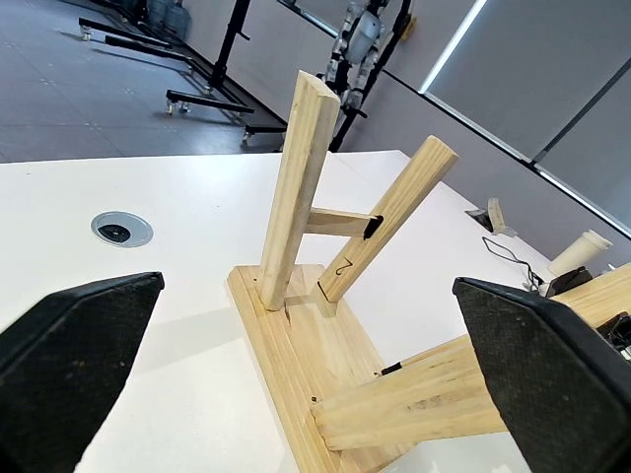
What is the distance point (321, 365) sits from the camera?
298 mm

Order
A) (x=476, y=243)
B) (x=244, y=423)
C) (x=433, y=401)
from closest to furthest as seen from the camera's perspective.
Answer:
(x=433, y=401) < (x=244, y=423) < (x=476, y=243)

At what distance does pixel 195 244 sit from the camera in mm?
371

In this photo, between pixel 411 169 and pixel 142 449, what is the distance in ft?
1.091

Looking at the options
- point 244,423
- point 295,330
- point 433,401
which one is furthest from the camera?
point 295,330

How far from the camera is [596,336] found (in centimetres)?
6.1

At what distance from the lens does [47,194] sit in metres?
0.320

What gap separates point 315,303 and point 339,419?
0.155m

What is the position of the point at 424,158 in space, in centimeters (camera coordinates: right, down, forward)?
(11.0, -10.1, 30.3)

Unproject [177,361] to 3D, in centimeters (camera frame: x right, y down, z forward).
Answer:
(-12.0, 9.0, 26.2)

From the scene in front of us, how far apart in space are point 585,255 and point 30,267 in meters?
1.369

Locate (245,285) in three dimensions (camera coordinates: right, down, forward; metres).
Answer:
(-0.078, 0.030, 0.331)

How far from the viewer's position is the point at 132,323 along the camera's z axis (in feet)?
0.271

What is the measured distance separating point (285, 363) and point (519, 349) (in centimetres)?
23.8

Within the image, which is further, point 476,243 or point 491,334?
point 476,243

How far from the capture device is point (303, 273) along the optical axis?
392 millimetres

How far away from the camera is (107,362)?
0.074 meters

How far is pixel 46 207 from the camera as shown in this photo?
0.308 meters

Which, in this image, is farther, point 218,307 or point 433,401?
point 218,307

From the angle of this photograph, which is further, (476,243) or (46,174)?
(476,243)

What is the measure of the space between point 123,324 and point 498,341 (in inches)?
3.81

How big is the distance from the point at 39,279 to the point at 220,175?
306mm

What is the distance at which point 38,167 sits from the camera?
0.340 meters
